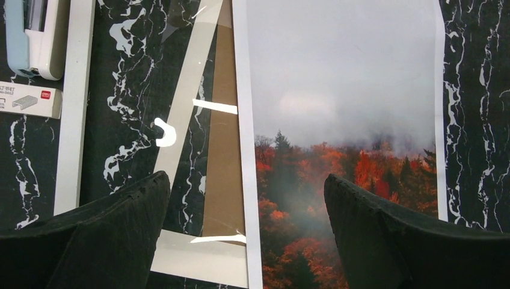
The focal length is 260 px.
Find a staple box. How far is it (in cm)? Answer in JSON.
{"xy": [27, 99], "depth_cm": 26.4}
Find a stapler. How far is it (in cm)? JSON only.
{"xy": [39, 36], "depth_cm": 25.6}
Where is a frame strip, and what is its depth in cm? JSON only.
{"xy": [75, 108], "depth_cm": 27.3}
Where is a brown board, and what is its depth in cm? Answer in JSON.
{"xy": [224, 150], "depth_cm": 31.4}
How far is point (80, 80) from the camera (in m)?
0.274
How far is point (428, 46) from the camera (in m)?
0.359
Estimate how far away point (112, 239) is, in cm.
8.8
